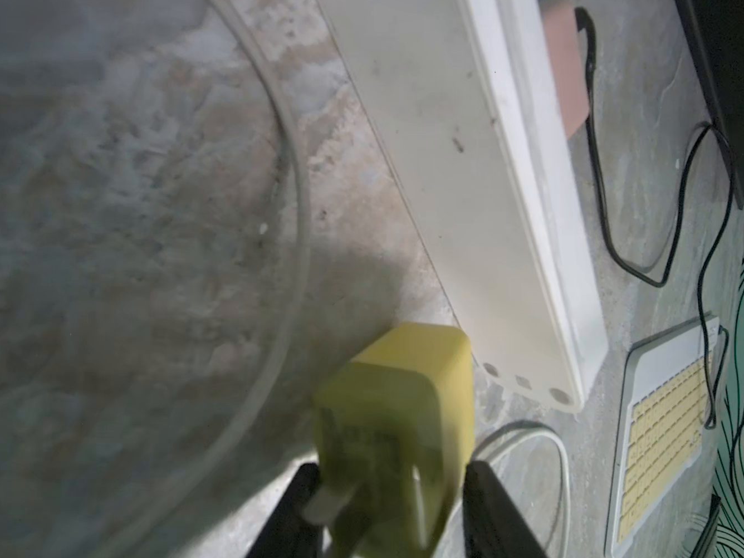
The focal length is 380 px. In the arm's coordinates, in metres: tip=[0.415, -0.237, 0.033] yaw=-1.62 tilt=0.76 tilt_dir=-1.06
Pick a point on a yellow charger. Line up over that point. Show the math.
Yellow charger: pixel (402, 389)
Going straight down, the gripper lands at: (392, 479)
Error right in the image ~ -0.003 m
Error up in the image ~ 0.025 m
Image right, in the arm's axes = (cos(yaw), sin(yaw)) = (cos(-1.62), sin(-1.62)) = (-0.049, -0.999)
Image up, in the arm's axes = (-sin(yaw), cos(yaw)) = (0.999, -0.049)
Move = error right * image right + error up * image up = -0.003 * (-0.049, -0.999) + 0.025 * (0.999, -0.049) = (0.025, 0.002) m
New position = tip + move = (0.415, -0.237) + (0.025, 0.002) = (0.440, -0.235) m
Distance to move = sqrt(0.025**2 + 0.002**2) = 0.025 m
Already lined up (within 0.02 m)? 0.025 >= 0.02, so no
